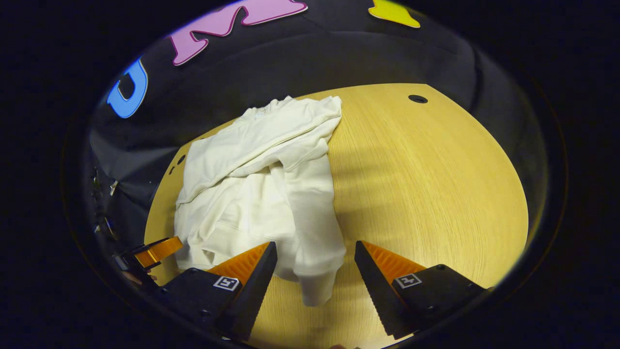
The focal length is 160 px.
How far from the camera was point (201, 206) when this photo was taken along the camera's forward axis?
0.877ft

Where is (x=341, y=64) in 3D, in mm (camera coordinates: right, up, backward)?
(88, 372, -324)

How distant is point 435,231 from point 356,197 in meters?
0.125

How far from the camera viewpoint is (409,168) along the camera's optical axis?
0.201 m

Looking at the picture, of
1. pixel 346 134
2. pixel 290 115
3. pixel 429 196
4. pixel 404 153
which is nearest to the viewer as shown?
pixel 429 196

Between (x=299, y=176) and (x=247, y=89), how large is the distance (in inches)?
15.45

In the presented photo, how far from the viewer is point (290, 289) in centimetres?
14.5

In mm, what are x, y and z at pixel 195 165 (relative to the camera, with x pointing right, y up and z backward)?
(-318, 42, -341)

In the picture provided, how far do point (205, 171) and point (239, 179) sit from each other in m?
0.135

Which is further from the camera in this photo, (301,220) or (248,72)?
(248,72)

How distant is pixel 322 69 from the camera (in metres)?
0.342

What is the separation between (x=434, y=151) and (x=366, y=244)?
21.3 centimetres

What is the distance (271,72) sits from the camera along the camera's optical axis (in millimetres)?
338

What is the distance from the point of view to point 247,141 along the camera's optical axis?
1.084ft

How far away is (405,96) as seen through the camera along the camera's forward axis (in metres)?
0.315

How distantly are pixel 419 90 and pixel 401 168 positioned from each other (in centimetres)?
38.5

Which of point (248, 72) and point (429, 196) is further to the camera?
point (248, 72)

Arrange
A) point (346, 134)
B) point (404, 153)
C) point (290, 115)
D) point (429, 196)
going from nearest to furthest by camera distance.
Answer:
1. point (429, 196)
2. point (404, 153)
3. point (346, 134)
4. point (290, 115)

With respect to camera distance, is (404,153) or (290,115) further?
(290,115)

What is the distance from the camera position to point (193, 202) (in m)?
0.283

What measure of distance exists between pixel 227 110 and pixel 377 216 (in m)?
0.566

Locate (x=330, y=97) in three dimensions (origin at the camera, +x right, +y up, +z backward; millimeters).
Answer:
(48, 230, -337)

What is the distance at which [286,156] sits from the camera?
0.219 metres
